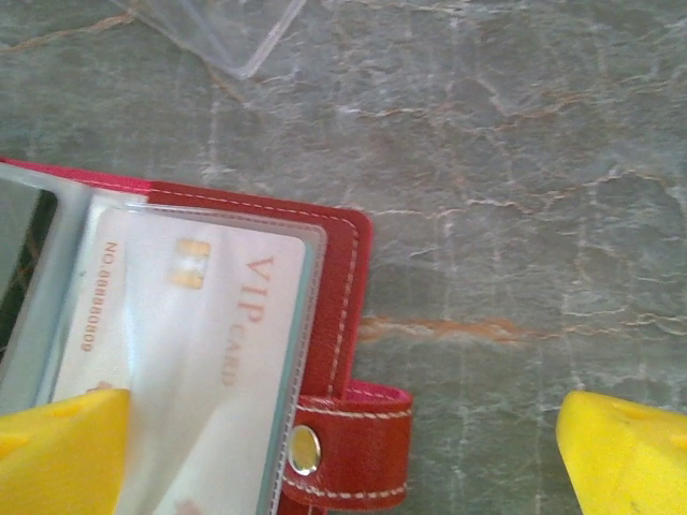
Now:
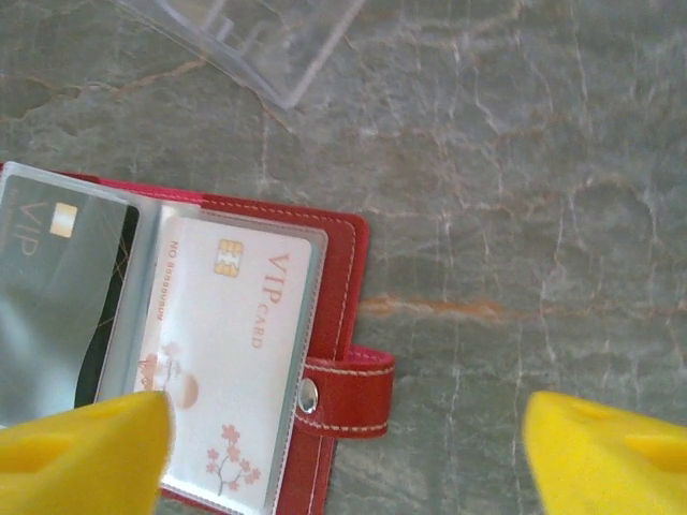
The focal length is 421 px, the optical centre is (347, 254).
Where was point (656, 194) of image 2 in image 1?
[686, 188]
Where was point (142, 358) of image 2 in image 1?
hidden
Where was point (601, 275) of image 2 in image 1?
[631, 284]
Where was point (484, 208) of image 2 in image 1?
[492, 205]
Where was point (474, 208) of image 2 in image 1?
[480, 205]
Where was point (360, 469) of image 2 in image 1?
out of view
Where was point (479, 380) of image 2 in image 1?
[492, 419]
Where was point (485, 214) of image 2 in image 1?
[493, 211]
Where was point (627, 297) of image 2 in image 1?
[662, 311]
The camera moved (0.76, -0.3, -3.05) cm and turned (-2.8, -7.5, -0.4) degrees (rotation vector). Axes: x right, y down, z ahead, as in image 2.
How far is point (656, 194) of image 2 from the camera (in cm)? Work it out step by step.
Match in image 1: (686, 188)
Lens distortion: small
With the camera's turn undone = (686, 188) rotated by (2.8, 7.5, 0.4) degrees = (793, 160)
Parallax in x = 793 - 656 = 137 px
Pixels from centre = 793 - 347 = 446 px
Depth = (focal length · move right - pixels from centre · move ahead) / parallax = (421 · 0.76 - 446 · (-3.05)) / 137 = (319.96 - (-1360.3)) / 137 = 1680.26 / 137 = 12.3 cm
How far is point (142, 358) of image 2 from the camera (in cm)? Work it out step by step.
Match in image 1: hidden, so can't triangulate
Estimated depth ≈ 13.8 cm
